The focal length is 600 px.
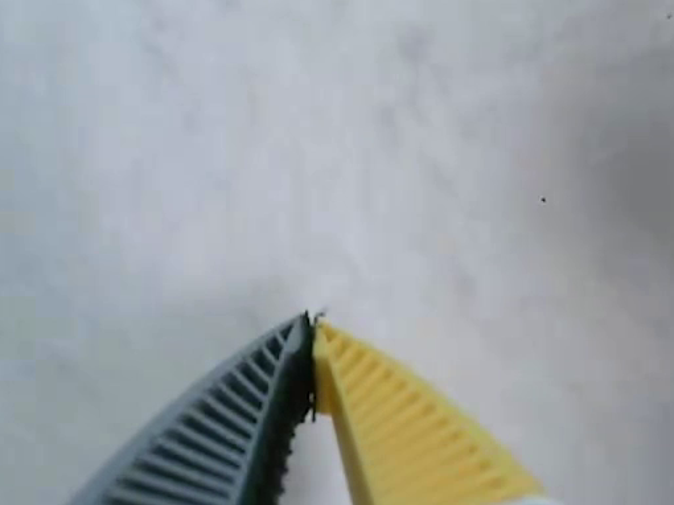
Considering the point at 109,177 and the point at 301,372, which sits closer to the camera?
the point at 301,372

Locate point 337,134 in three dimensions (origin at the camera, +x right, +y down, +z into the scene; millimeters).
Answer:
(0, -36, 180)

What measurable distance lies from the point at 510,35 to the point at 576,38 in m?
0.020

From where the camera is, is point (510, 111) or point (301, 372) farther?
point (510, 111)

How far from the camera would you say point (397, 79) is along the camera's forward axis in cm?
18.1

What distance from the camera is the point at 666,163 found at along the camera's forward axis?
16.8 cm

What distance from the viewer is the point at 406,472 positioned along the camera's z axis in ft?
0.299

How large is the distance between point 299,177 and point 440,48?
0.059 meters

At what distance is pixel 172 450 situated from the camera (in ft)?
0.298

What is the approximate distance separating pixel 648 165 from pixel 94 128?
0.167 m

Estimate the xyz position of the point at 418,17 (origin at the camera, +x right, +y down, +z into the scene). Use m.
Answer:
(0.025, -0.073, 0.183)

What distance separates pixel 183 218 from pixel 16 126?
0.064 meters

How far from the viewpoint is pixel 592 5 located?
17.8 cm

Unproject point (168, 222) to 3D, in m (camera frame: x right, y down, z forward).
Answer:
(-0.051, -0.009, 0.181)

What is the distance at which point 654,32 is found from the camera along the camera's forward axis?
0.571 feet

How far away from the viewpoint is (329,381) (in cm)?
12.0

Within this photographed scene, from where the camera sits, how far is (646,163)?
6.62 inches

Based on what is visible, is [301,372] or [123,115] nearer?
[301,372]

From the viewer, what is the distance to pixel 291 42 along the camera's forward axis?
187 mm

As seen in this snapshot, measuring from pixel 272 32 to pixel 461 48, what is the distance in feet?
0.195
